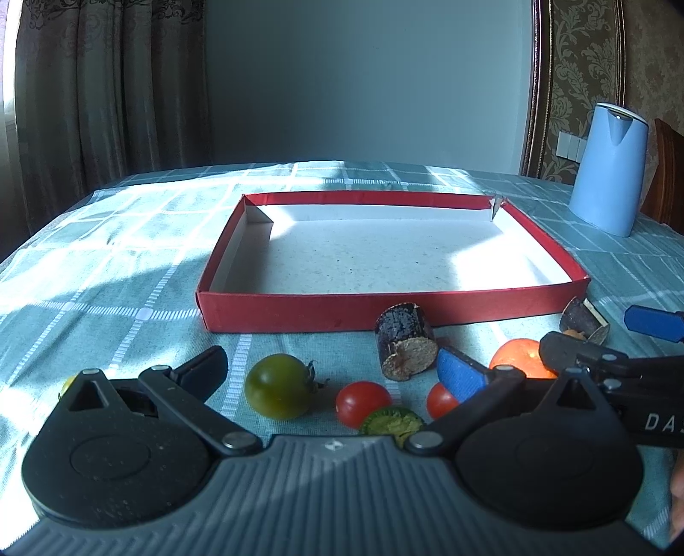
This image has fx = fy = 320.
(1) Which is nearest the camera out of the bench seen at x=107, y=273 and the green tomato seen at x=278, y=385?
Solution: The green tomato
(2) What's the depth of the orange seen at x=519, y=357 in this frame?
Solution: 153 mm
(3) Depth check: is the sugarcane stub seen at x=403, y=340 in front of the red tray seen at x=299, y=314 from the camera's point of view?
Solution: Yes
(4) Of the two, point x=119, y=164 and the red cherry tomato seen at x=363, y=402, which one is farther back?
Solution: Point x=119, y=164
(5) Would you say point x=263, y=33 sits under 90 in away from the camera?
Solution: Yes
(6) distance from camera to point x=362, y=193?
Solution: 358 mm
